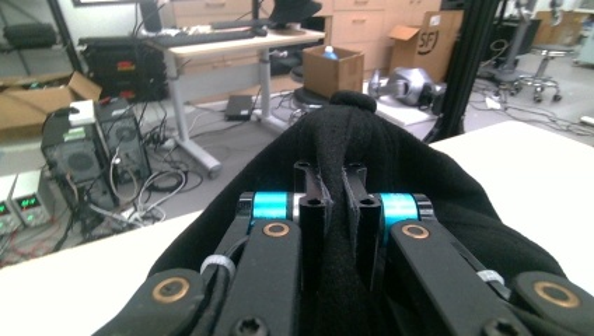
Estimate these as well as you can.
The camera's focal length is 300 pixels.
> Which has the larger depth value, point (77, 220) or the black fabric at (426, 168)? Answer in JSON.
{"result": "point (77, 220)"}
